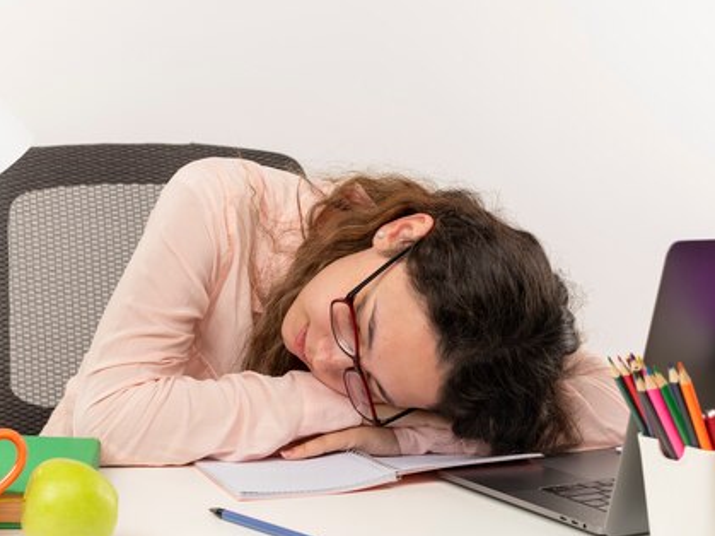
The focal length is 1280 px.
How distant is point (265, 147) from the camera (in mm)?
2907

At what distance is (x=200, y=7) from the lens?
2846 millimetres

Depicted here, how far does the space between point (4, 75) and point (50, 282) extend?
38.2 inches

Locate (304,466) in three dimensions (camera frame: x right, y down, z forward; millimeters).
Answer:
(-58, 218, 1402)

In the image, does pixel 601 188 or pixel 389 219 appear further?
pixel 601 188

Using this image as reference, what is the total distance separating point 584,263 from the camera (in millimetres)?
3164

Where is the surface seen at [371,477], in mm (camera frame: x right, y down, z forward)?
(14, 219, 1340)

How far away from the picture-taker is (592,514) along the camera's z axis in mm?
1207

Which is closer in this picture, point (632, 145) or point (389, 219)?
point (389, 219)

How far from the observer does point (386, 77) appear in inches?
118

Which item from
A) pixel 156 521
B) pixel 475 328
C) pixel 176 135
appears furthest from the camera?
pixel 176 135

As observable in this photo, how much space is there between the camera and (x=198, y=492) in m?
1.29

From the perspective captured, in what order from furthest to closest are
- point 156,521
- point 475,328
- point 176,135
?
point 176,135, point 475,328, point 156,521

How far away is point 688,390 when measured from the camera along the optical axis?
3.39 feet

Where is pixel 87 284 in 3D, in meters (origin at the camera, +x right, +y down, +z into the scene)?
(-0.41, 0.02, 1.95)

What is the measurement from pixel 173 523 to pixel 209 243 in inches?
20.7

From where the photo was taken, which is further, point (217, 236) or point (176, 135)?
point (176, 135)

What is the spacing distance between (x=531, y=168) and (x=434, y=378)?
69.6 inches

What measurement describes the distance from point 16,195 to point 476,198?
695 mm

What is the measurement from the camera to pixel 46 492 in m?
1.05

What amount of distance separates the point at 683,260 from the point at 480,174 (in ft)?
6.68

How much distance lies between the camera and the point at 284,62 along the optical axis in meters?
2.91

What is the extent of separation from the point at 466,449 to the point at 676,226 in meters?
1.86
